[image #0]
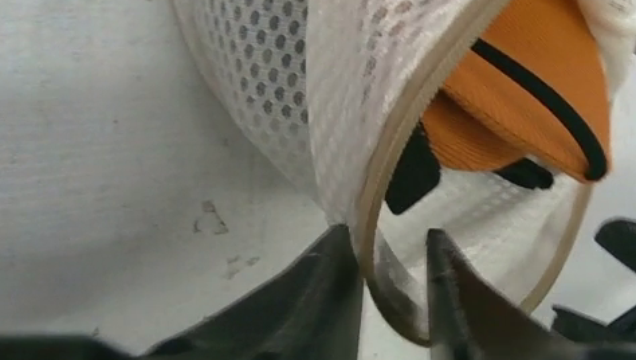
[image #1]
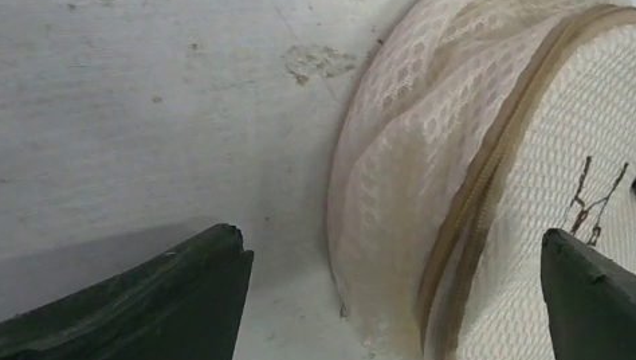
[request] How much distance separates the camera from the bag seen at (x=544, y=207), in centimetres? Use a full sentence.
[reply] The depth of the bag seen at (x=544, y=207) is 17.4 cm.
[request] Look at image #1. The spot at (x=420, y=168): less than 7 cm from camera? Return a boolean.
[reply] False
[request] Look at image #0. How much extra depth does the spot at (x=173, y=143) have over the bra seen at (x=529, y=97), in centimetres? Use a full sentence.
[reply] The depth of the spot at (x=173, y=143) exceeds that of the bra seen at (x=529, y=97) by 3.3 cm.
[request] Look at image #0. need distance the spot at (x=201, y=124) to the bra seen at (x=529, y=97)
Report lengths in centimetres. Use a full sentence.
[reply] The direct distance between the spot at (x=201, y=124) and the bra seen at (x=529, y=97) works out to 10.8 cm.
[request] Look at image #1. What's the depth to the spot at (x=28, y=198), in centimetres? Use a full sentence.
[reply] The spot at (x=28, y=198) is at a depth of 13.9 cm.
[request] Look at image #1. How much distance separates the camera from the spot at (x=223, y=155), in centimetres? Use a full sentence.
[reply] Seen from the camera, the spot at (x=223, y=155) lies at a depth of 15.8 cm.
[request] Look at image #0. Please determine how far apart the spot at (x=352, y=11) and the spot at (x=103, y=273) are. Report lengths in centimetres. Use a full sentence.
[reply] The distance from the spot at (x=352, y=11) to the spot at (x=103, y=273) is 12.0 cm.
